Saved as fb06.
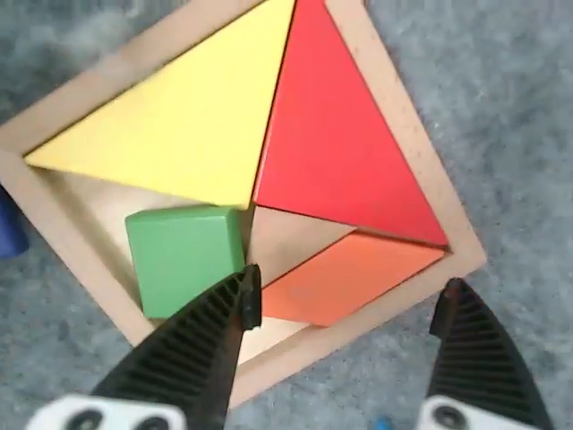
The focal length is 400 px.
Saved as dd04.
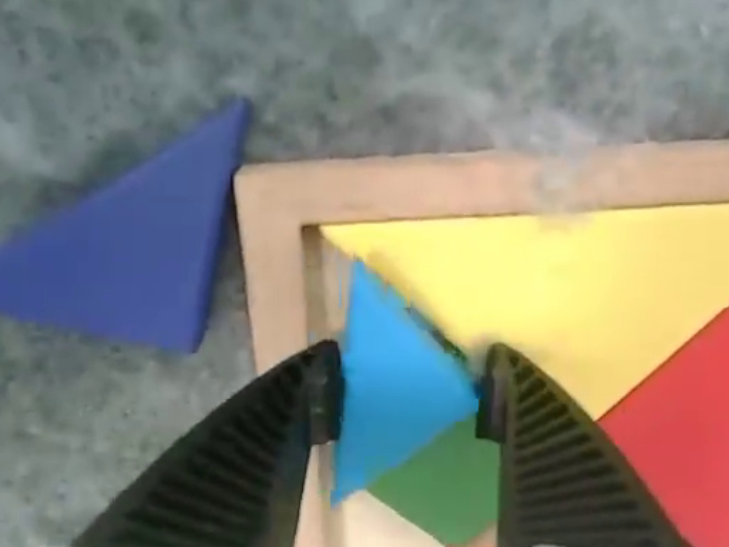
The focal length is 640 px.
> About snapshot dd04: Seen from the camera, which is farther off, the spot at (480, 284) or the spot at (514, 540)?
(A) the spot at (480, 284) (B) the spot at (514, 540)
A
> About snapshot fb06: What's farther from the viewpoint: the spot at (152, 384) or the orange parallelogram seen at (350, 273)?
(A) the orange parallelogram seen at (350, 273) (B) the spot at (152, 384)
A
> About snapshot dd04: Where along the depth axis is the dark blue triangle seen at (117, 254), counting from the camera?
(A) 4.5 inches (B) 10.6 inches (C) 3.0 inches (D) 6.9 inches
A
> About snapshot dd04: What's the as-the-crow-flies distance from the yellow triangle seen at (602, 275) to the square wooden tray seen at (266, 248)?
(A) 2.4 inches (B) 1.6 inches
A
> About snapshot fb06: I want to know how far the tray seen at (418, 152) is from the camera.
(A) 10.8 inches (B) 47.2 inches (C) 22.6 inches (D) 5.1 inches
D
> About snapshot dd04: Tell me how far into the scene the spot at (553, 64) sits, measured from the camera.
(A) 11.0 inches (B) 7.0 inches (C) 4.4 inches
C
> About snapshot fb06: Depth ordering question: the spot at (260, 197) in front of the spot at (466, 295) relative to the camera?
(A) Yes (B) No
B
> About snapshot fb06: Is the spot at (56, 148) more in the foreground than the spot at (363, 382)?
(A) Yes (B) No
A
